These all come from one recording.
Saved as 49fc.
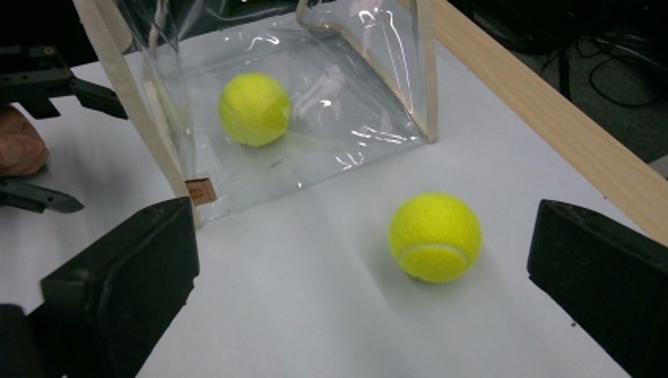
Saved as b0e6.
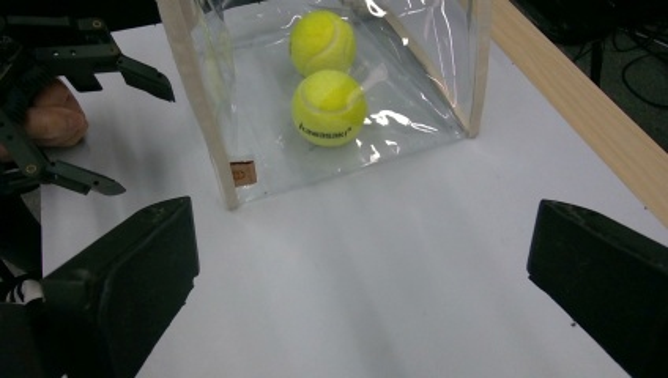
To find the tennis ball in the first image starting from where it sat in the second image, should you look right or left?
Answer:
Right.
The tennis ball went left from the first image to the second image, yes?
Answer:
Yes.
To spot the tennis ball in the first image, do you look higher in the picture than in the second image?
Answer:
No.
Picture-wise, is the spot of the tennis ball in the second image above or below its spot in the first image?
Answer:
Above.
